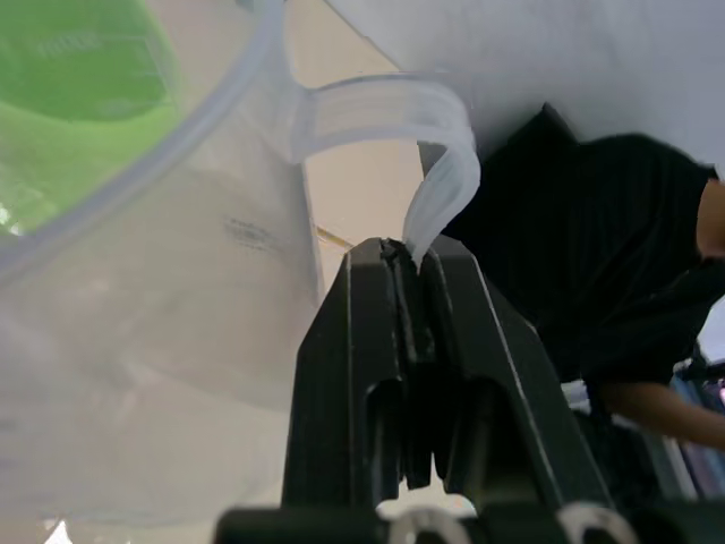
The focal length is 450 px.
From the lens, the surface at (672, 394) is about 38 in away.
When the surface at (539, 512) and the surface at (642, 154) are compared by camera distance, the farther is the surface at (642, 154).
Comparing the surface at (262, 521) and the surface at (658, 322), the smaller distance from the camera belongs to the surface at (262, 521).
The distance from the surface at (466, 292) to the surface at (658, 322) is 41 in.
The surface at (262, 521) and the surface at (672, 394) sit about 46 in from each other.
